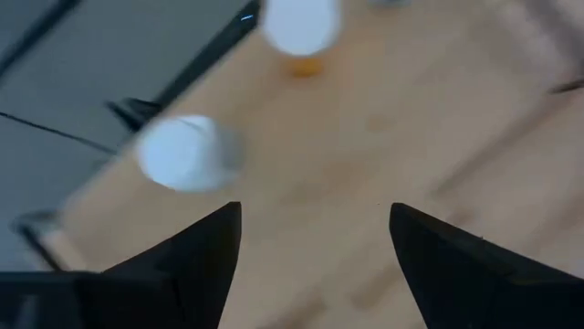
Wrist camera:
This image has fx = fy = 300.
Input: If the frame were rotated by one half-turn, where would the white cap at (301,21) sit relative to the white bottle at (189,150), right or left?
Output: left
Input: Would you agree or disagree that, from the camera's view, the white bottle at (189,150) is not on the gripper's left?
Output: disagree
